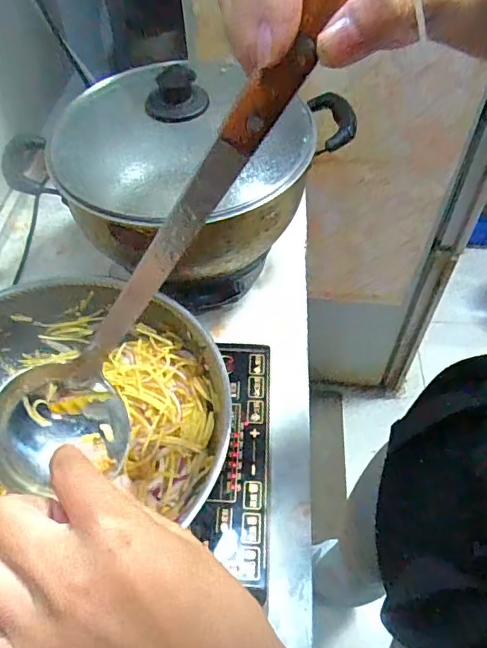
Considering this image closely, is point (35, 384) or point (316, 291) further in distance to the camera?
point (316, 291)

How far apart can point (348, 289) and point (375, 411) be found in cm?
42.4

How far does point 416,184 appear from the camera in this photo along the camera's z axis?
3.018 feet

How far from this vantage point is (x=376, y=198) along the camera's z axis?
937mm

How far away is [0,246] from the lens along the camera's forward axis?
749 millimetres

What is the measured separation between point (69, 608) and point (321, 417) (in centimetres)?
131.8

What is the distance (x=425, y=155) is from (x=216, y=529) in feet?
2.367

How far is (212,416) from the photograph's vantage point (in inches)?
18.20

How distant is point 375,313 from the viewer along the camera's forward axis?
3.929ft

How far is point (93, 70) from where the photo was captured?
52.86 inches

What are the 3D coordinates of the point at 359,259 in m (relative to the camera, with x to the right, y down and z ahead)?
(0.246, -0.135, 1.073)

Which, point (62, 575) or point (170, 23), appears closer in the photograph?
point (62, 575)

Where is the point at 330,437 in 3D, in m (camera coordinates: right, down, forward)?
(0.247, 0.328, 1.398)

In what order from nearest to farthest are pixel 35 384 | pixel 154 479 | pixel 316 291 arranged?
pixel 35 384 < pixel 154 479 < pixel 316 291

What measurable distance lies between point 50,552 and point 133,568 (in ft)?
0.097

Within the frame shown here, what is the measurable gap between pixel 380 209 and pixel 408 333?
0.408m

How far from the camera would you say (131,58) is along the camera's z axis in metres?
1.416

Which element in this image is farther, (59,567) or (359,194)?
(359,194)

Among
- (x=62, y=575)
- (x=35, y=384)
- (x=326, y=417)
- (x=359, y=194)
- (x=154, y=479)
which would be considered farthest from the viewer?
(x=326, y=417)

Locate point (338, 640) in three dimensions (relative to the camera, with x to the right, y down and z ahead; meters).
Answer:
(0.208, 0.702, 1.063)

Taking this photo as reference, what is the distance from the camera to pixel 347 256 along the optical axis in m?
1.062

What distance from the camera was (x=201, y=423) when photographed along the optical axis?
18.48 inches

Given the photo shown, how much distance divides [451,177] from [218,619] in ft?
3.027
